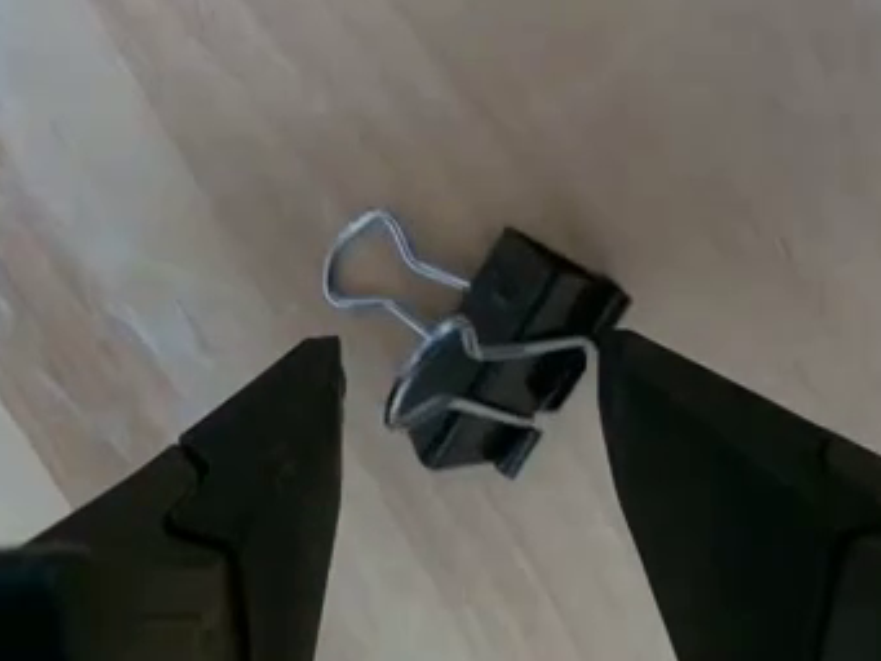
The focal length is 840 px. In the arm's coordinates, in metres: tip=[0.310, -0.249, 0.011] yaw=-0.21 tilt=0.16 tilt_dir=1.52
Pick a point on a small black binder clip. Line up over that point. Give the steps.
Small black binder clip: at (507, 362)
Spot straight below the gripper: (460, 338)
Offset right in the image ≈ 0.007 m
Offset up in the image ≈ -0.004 m
Image right, in the arm's axes = (cos(yaw), sin(yaw)) = (cos(-0.21), sin(-0.21)) = (0.978, -0.208)
Image up, in the arm's axes = (-sin(yaw), cos(yaw)) = (0.208, 0.978)
Move = offset right × image right + offset up × image up = 0.007 × (0.978, -0.208) + (-0.004) × (0.208, 0.978) = (0.006, -0.005) m
Goal = tip + move = (0.310, -0.249) + (0.006, -0.005) = (0.316, -0.254) m
Distance to move = √(0.006² + (-0.005)²) = 0.008 m
Lined up already (within 0.02 m)? 0.008 < 0.02, so yes
